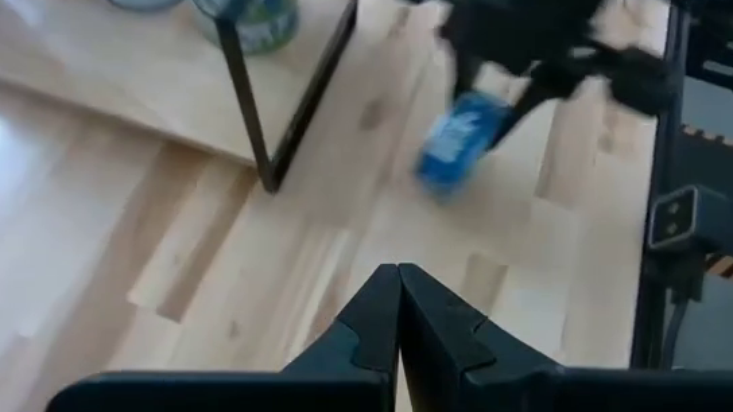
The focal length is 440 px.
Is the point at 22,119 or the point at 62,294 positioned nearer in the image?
the point at 62,294

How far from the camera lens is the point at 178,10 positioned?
370mm

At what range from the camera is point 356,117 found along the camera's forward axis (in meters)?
0.391

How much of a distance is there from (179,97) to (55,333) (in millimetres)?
191

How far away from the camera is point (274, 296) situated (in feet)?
1.052

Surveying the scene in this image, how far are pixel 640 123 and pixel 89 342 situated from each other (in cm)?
49.5

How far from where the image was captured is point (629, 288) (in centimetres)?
34.3

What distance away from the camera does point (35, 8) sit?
36.0 cm

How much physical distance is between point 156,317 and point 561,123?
0.377 metres

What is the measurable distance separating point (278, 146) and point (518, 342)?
0.280 m

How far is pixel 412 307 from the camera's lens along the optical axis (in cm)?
8.2

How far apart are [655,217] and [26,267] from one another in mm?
488

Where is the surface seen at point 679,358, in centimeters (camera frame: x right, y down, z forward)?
(23.2, 11.3, 32.1)

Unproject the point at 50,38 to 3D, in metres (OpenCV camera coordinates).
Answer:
(-0.256, -0.136, 0.348)

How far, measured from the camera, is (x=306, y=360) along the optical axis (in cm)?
6.1

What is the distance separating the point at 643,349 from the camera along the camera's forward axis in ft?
1.058

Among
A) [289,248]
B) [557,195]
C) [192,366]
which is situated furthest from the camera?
[557,195]

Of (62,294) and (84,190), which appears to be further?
(84,190)

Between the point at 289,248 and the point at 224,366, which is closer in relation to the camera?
the point at 224,366

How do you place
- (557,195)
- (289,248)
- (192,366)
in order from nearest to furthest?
(192,366) < (289,248) < (557,195)

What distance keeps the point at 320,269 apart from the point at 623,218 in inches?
10.12

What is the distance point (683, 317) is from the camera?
320mm

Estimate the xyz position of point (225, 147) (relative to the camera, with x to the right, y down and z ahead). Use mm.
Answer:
(-104, -43, 320)
